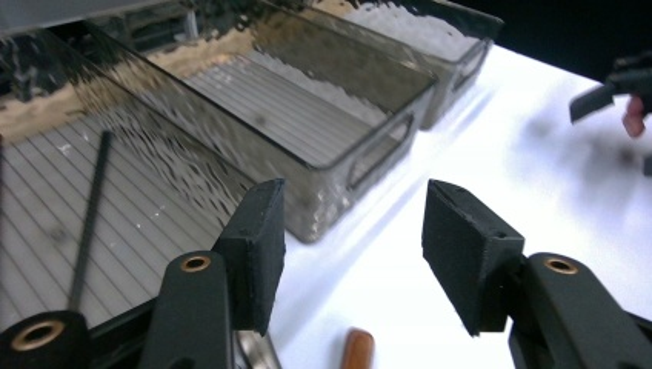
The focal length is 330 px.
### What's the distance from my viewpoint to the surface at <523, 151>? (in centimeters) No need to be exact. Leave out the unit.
34

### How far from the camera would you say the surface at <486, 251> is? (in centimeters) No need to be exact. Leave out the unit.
7

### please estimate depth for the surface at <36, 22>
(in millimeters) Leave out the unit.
1139

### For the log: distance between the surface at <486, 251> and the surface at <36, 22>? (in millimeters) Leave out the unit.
1588

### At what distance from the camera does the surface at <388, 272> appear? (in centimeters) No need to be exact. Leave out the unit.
23

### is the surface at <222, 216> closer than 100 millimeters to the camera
No

